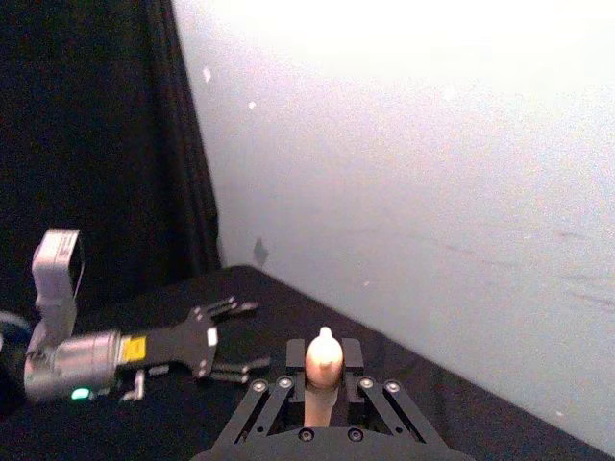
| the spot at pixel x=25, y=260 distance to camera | 83.2 cm. |
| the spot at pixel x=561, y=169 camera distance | 35.0 cm. |
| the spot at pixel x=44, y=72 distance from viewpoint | 79.4 cm. |
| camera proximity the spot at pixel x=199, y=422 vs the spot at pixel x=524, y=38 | The spot at pixel x=524, y=38. |
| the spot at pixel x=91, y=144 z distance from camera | 86.5 cm. |
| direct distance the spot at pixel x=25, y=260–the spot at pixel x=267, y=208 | 55.4 cm. |
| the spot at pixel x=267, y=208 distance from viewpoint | 80.2 cm. |
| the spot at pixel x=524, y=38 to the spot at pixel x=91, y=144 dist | 86.6 cm. |
